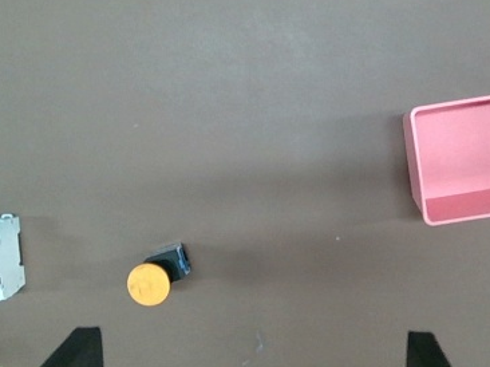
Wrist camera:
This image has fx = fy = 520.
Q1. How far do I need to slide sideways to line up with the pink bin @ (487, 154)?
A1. 21.5 cm to the right

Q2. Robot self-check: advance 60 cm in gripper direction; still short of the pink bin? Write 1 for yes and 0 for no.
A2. 0

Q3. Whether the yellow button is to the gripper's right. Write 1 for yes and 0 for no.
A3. 0

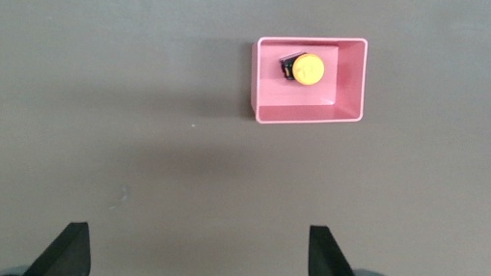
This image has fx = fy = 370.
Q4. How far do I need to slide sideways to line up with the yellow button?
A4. 11.4 cm to the right

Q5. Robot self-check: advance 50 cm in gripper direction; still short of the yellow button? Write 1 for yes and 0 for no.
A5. 0

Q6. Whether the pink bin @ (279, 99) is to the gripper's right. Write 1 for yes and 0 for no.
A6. 1

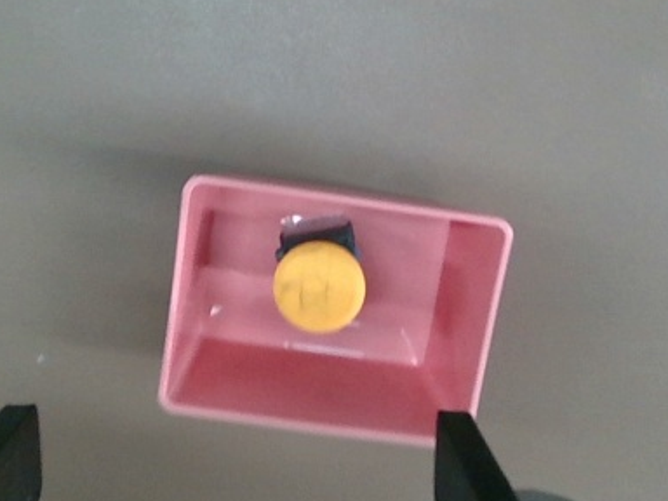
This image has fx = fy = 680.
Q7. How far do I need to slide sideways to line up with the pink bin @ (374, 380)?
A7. 5.8 cm to the right

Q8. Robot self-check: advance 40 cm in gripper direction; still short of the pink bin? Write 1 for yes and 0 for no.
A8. 0

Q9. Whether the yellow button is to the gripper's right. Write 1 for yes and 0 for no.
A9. 1

